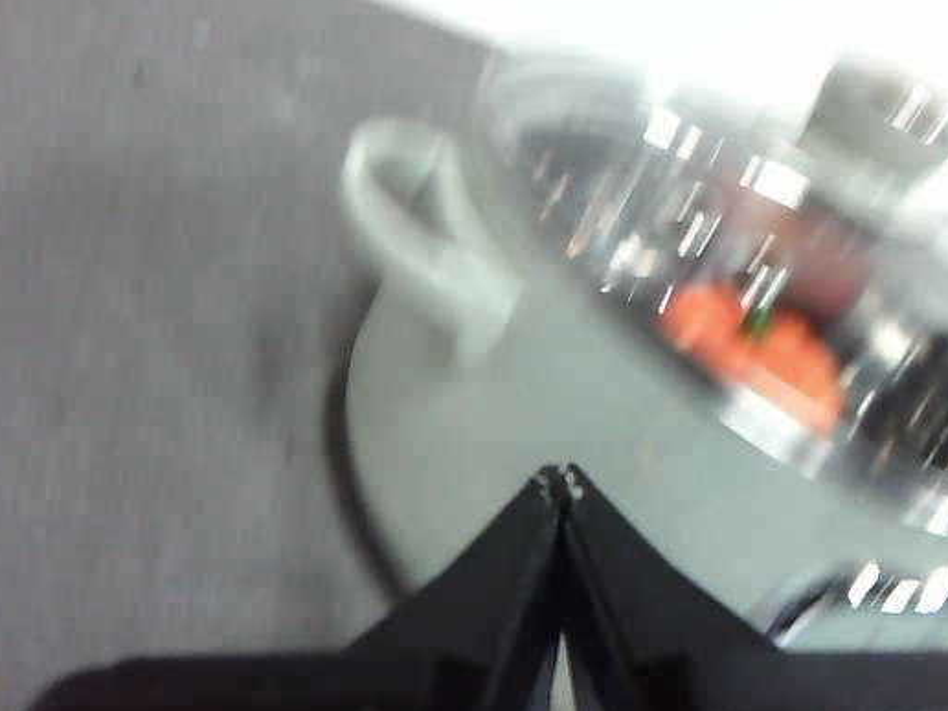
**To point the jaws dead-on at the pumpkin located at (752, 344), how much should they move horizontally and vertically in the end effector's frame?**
7.4 centimetres right; 4.8 centimetres down

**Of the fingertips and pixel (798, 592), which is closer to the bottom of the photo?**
pixel (798, 592)

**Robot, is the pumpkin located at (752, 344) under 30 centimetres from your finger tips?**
yes

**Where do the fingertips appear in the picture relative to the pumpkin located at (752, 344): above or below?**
below

